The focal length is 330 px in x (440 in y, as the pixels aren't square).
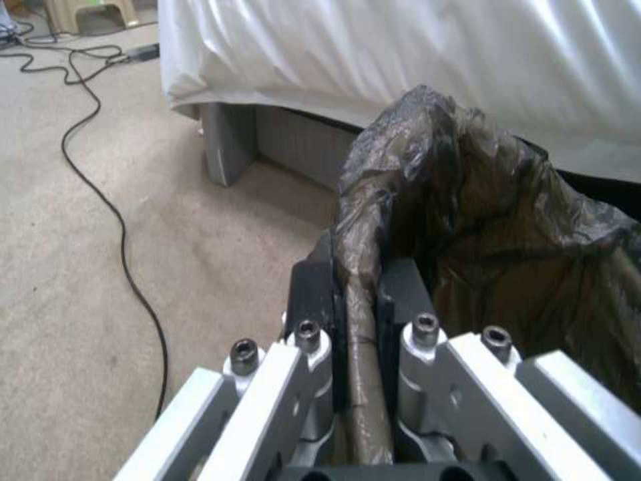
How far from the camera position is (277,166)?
895 millimetres

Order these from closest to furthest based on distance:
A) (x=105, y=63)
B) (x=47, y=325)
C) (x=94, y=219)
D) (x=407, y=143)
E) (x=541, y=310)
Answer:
1. (x=407, y=143)
2. (x=541, y=310)
3. (x=47, y=325)
4. (x=94, y=219)
5. (x=105, y=63)

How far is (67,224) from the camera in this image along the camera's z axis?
71.8 centimetres

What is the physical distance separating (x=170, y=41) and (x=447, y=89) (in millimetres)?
518

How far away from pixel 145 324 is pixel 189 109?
0.387 meters

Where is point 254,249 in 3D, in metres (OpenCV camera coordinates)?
(-0.140, 0.011, 0.702)

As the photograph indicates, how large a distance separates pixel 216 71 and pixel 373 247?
59.9cm

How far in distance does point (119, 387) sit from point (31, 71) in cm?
123.9

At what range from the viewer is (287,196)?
2.681ft

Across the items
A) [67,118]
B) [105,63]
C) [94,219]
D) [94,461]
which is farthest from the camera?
[105,63]

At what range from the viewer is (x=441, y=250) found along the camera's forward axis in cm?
17.5

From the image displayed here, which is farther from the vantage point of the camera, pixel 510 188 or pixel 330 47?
pixel 330 47

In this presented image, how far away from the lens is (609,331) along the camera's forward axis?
16.5 centimetres

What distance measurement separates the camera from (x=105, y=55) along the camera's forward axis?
1353mm

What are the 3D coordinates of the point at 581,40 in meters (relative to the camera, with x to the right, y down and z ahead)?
(0.293, -0.170, 0.359)

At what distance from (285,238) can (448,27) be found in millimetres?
446

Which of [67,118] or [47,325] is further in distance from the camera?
[67,118]

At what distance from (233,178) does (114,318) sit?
0.373 meters

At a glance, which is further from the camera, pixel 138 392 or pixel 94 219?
pixel 94 219

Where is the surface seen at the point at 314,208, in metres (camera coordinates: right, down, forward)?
(-0.012, -0.064, 0.797)

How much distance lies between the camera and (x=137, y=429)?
46.5 centimetres

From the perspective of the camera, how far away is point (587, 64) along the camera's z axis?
36.4 cm

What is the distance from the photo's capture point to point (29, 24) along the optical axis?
151.0 cm
